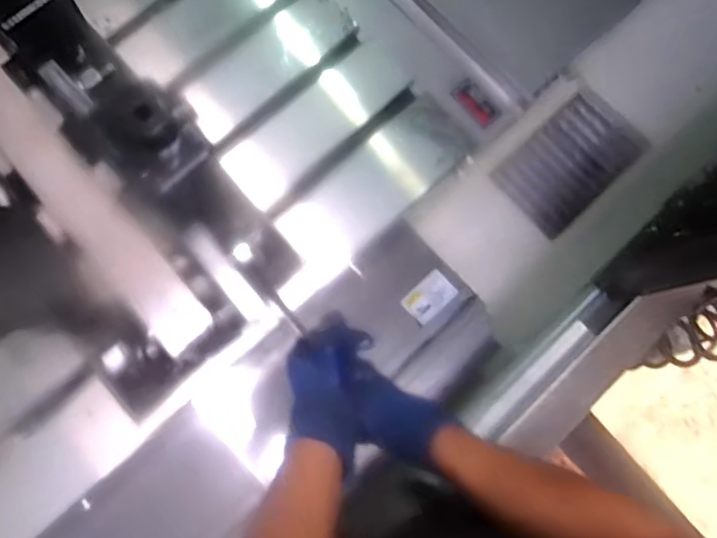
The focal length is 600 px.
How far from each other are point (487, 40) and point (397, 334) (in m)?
0.822

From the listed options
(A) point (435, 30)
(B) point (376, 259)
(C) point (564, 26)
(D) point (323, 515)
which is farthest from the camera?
(C) point (564, 26)

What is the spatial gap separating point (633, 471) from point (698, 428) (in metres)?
0.205

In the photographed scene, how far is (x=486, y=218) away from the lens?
1.321m

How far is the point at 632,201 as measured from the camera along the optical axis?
1.580 metres

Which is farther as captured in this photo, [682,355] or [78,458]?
[682,355]

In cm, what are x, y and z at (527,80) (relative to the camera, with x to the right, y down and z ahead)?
(39.2, -44.7, 144.1)

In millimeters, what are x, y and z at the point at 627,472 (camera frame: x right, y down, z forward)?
(647, 491, 1607)

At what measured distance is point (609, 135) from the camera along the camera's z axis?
1706 mm

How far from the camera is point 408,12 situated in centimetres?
84.6

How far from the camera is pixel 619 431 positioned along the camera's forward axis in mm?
1618

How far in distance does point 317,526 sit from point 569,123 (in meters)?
1.537

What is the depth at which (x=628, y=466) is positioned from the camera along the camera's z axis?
5.279 ft

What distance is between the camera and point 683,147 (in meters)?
1.634

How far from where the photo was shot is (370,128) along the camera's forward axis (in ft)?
2.525

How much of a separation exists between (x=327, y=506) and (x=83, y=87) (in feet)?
1.343

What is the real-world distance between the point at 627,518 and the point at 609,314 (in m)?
0.460

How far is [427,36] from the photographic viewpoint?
83.3cm

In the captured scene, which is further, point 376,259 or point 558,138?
point 558,138

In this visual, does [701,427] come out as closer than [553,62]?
No

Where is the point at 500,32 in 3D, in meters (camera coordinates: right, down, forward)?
(0.328, -0.559, 1.422)

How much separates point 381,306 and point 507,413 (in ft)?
0.839

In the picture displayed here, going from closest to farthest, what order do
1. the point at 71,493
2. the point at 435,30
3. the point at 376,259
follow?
the point at 71,493
the point at 435,30
the point at 376,259
